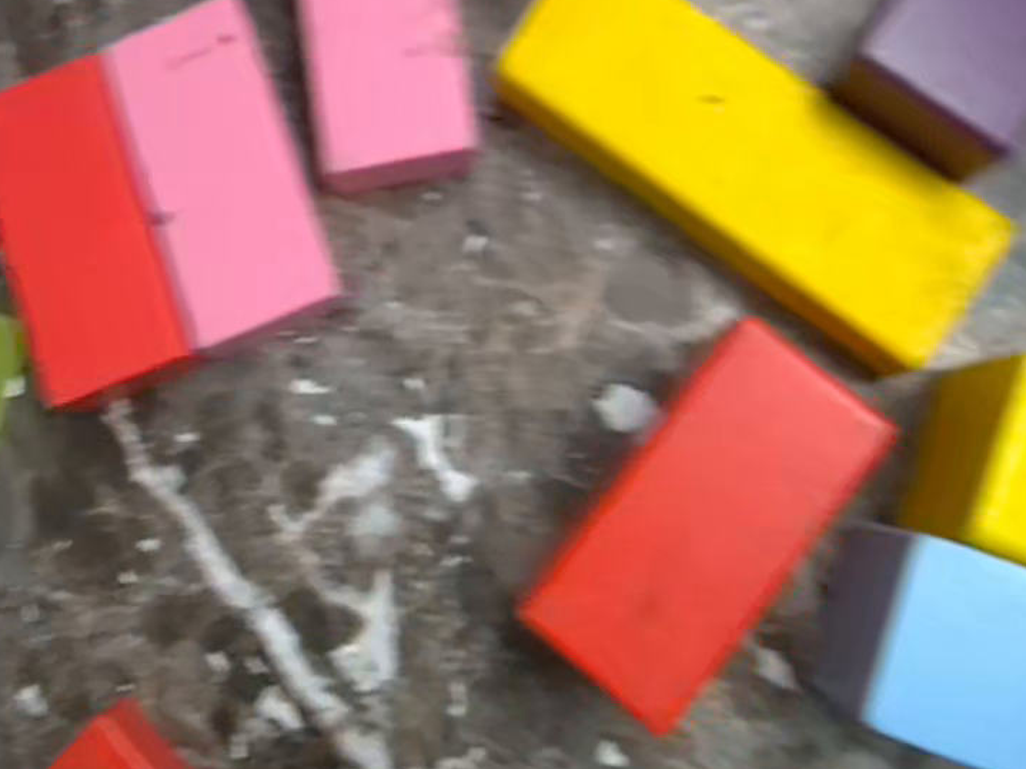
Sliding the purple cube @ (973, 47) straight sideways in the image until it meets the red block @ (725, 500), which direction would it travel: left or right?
Left
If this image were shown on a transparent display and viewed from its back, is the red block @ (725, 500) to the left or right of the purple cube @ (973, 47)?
Right
